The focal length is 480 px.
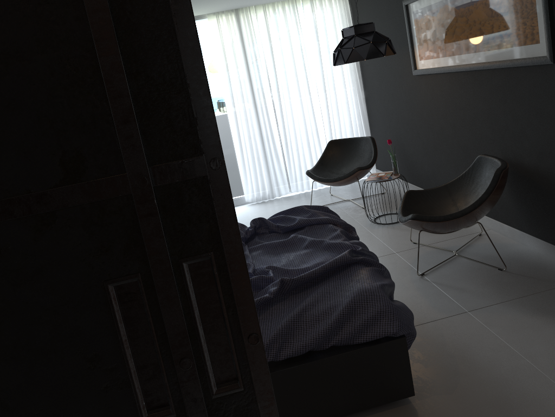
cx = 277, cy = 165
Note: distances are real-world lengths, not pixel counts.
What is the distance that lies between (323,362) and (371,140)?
12.5ft

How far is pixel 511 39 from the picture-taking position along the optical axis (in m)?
3.25

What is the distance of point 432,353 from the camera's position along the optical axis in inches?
99.8

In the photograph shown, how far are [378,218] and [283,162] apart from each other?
187 cm

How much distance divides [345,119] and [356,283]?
14.2 ft

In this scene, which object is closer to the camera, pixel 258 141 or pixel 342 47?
pixel 342 47

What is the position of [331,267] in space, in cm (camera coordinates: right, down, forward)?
(28, 52, 246)

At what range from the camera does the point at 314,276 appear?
7.94 feet

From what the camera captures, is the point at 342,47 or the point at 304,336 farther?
the point at 342,47

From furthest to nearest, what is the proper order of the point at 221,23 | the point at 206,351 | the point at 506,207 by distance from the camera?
the point at 221,23 > the point at 506,207 > the point at 206,351

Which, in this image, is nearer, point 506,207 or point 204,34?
point 506,207

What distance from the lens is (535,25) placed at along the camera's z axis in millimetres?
3003

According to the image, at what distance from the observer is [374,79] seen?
5.93m

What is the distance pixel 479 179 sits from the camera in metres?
3.71

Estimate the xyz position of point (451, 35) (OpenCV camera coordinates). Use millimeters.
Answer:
(1447, -1087, 3988)

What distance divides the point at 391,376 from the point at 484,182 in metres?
2.00

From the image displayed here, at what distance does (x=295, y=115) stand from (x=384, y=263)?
3.00 metres

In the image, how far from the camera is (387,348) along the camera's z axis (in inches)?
84.3

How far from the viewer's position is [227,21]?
5.96m

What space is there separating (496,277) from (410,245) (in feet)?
2.89

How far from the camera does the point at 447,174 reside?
181 inches

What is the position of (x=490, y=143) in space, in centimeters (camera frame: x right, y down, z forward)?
(168, -18, 378)

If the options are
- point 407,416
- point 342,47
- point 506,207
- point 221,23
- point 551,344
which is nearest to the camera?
point 407,416
